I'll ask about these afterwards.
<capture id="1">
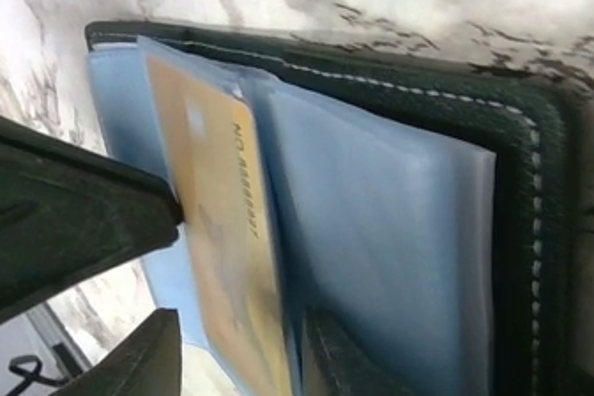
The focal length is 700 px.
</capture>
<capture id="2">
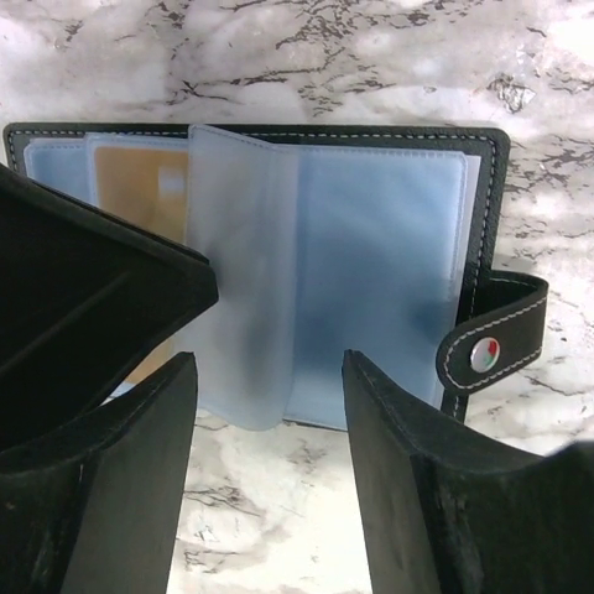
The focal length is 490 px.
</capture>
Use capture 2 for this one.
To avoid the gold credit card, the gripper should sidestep right.
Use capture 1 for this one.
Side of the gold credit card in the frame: left.
